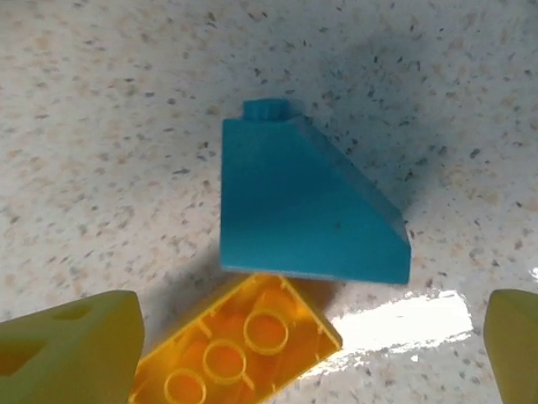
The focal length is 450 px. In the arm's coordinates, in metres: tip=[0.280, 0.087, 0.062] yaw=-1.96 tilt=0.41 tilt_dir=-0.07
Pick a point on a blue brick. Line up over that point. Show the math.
Blue brick: at (304, 211)
Where the gripper would land: (322, 279)
Gap right in the image ≈ -0.004 m
Gap up in the image ≈ 0.017 m
Image right, in the arm's axes = (cos(yaw), sin(yaw)) = (cos(-1.96), sin(-1.96)) = (-0.379, -0.925)
Image up, in the arm's axes = (-sin(yaw), cos(yaw)) = (0.925, -0.379)
Move = gap right × image right + gap up × image up = -0.004 × (-0.379, -0.925) + 0.017 × (0.925, -0.379) = (0.017, -0.003) m
Goal = tip + move = (0.280, 0.087) + (0.017, -0.003) = (0.297, 0.084) m
Distance to move = √(0.017² + (-0.003)²) = 0.017 m
Lined up before moving (within 0.02 m)? 0.017 < 0.02, so yes
